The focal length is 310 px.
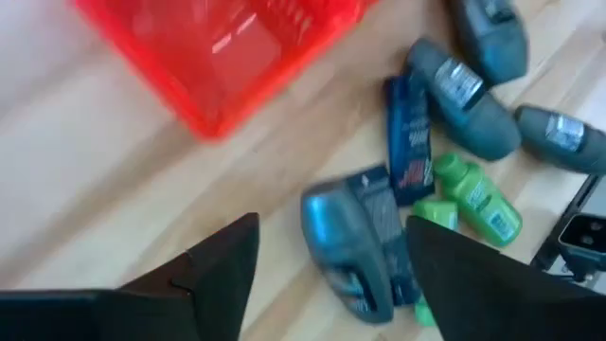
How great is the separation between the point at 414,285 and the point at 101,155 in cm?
22.8

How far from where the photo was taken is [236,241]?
0.266ft

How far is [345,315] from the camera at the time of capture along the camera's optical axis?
0.245 m

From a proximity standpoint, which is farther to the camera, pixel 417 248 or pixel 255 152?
pixel 255 152

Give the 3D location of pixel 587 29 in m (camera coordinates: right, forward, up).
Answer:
(0.309, 0.334, 0.158)

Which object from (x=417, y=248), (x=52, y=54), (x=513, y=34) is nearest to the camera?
(x=417, y=248)

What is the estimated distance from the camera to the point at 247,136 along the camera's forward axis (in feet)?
0.681

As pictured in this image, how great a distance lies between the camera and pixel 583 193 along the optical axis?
33.3 cm

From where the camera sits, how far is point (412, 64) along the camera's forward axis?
0.240 metres

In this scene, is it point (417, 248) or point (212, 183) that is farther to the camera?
point (212, 183)

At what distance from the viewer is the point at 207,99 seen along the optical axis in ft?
0.651

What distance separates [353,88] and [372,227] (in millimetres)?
106

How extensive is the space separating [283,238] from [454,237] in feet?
0.494

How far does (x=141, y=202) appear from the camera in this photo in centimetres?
18.7

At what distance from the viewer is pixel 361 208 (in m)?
0.213

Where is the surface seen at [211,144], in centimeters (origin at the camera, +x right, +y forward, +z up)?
(-6.2, 20.0, 1.9)

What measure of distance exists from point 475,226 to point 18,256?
32.0 cm

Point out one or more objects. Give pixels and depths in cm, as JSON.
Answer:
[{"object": "grey bottle", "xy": [345, 248], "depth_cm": 20.3}]
